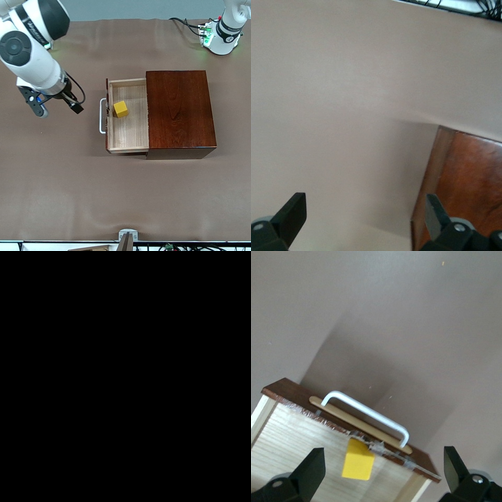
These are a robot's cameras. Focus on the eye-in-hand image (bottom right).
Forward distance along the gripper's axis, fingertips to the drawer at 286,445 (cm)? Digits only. 19.6
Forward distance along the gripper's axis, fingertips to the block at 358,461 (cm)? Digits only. 16.8
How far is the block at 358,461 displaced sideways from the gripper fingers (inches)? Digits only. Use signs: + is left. 2.1
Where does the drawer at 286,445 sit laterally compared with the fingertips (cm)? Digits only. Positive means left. 19.1
